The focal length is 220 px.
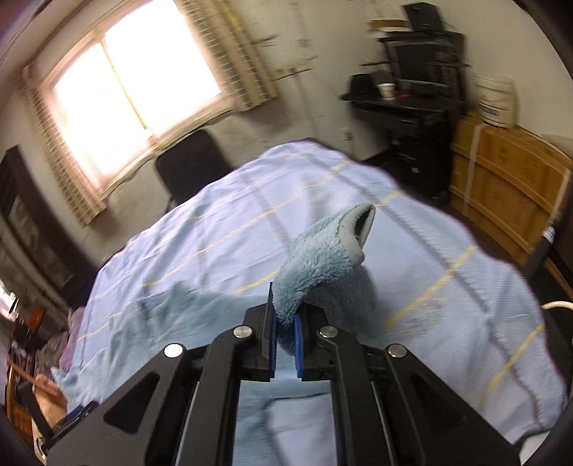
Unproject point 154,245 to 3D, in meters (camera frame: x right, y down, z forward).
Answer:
(-0.376, 0.032, 0.564)

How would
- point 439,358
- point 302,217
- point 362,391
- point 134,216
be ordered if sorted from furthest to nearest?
point 134,216 > point 302,217 > point 439,358 > point 362,391

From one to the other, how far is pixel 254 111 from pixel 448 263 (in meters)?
1.361

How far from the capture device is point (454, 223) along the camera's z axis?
23.9 cm

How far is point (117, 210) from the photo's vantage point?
1272 mm

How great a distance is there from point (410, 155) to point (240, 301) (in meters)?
1.289

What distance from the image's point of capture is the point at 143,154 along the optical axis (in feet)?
3.805

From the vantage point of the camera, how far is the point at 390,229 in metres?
0.289

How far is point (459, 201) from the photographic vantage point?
1.004m

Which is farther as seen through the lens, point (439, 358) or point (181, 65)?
point (181, 65)

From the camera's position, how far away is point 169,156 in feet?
3.928

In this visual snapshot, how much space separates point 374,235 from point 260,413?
10.65 inches

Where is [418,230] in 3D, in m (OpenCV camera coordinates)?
(0.188, -0.006, 0.264)

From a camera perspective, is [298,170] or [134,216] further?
[134,216]

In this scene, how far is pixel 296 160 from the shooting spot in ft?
1.829

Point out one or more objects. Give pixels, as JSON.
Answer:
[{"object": "lifted sleeve", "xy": [322, 258]}]

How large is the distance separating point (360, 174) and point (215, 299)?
0.342 m

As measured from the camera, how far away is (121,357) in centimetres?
27.5
